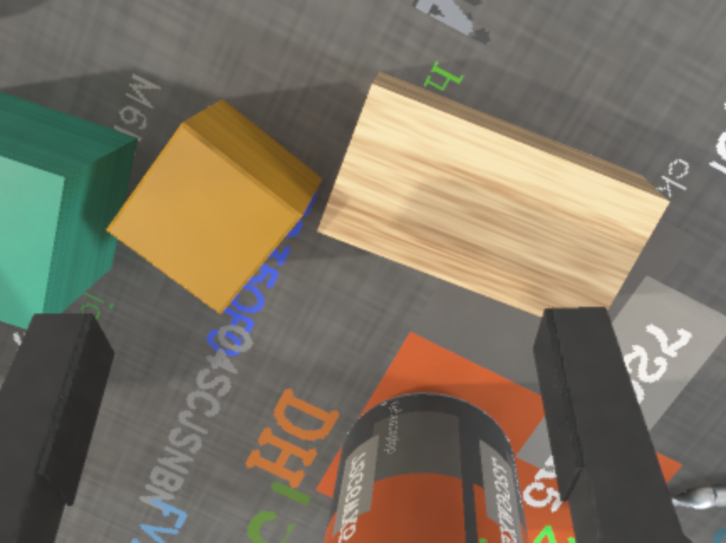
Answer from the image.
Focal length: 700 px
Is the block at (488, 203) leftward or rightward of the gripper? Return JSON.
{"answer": "right"}
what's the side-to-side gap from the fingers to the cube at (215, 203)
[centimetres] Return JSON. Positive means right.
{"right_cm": -2.6}
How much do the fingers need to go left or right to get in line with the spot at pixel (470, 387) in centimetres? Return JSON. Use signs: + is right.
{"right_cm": 3.8}
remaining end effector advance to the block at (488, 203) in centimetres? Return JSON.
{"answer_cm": 4.7}
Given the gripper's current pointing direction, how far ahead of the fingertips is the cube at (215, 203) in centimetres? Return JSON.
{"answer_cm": 4.3}
